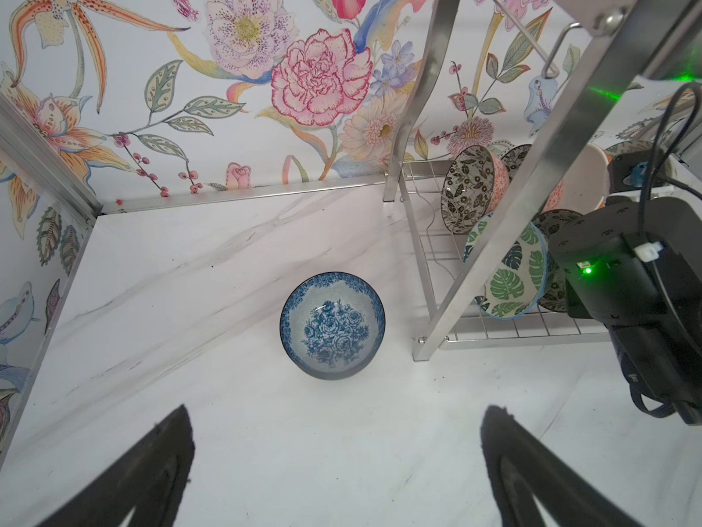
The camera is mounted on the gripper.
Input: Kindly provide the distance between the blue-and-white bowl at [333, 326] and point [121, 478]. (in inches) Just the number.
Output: 12.2
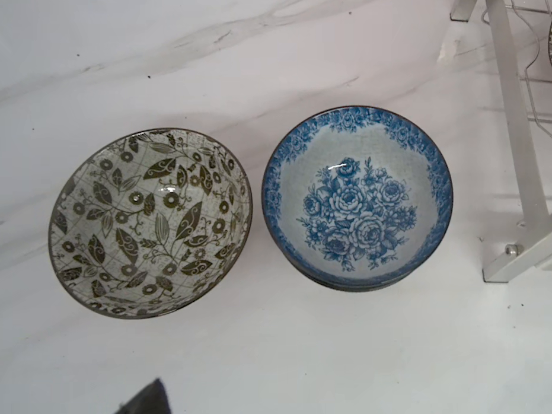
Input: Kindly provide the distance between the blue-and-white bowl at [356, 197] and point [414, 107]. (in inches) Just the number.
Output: 4.7
